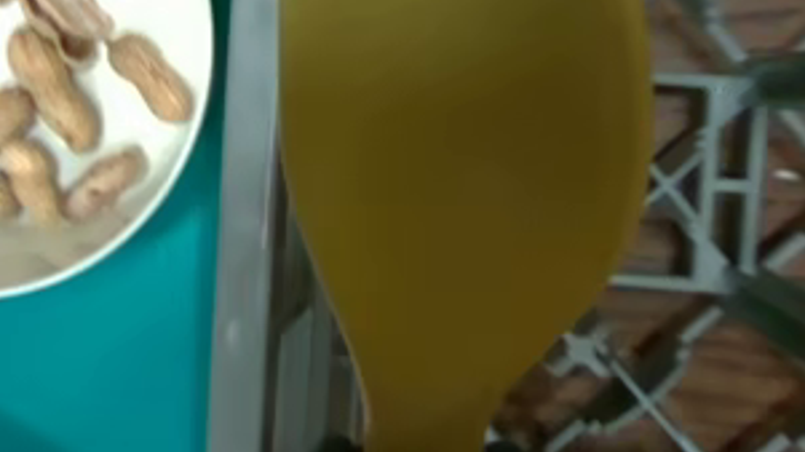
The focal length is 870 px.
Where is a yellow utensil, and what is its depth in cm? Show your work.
Position in the image: (464, 14)
Endpoints: (292, 195), (643, 195)
Size in pixels = 643 - 292 = 351 px
True size ≈ 3.4 cm
Depth = focal length × true size / size in pixels = 870 × 3.4 / 351 = 8.4 cm
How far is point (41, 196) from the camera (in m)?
0.234
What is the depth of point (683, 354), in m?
0.229
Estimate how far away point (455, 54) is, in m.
0.082
